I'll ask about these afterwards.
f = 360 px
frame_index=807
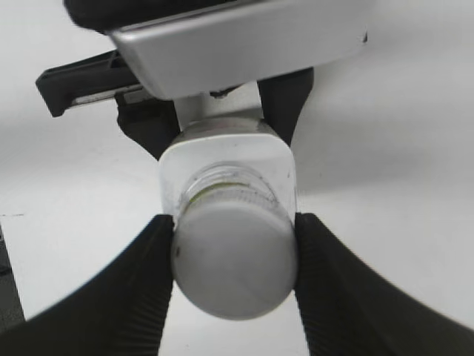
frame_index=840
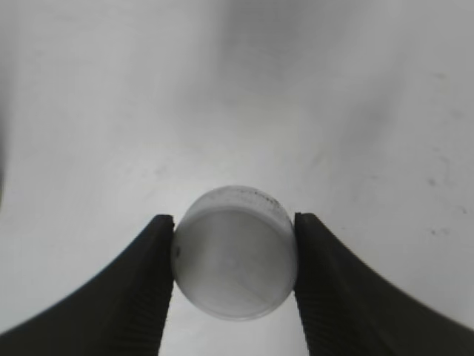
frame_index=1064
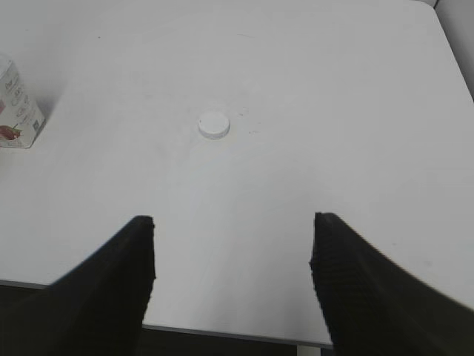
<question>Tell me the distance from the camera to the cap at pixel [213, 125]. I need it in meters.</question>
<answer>0.462</answer>
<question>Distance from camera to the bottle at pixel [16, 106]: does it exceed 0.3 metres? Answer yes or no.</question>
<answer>yes</answer>
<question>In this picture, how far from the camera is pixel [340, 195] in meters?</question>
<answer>0.413</answer>
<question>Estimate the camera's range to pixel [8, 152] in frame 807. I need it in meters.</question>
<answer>0.252</answer>
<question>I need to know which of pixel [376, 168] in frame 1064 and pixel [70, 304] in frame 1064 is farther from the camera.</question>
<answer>pixel [376, 168] in frame 1064</answer>
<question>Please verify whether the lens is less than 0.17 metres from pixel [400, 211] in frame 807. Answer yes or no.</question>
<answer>no</answer>
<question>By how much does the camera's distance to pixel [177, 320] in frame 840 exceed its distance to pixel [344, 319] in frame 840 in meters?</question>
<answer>0.159</answer>
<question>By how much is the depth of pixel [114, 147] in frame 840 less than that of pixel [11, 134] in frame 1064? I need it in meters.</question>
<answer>0.202</answer>
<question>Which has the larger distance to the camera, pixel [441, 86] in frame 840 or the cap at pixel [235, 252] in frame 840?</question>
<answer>pixel [441, 86] in frame 840</answer>
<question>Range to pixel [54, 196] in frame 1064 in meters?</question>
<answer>0.398</answer>
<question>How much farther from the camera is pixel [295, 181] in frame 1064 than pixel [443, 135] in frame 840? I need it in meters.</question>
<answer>0.218</answer>
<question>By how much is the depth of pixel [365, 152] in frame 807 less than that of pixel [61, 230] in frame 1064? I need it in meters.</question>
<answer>0.134</answer>
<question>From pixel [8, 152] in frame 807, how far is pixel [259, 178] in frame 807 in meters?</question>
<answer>0.203</answer>
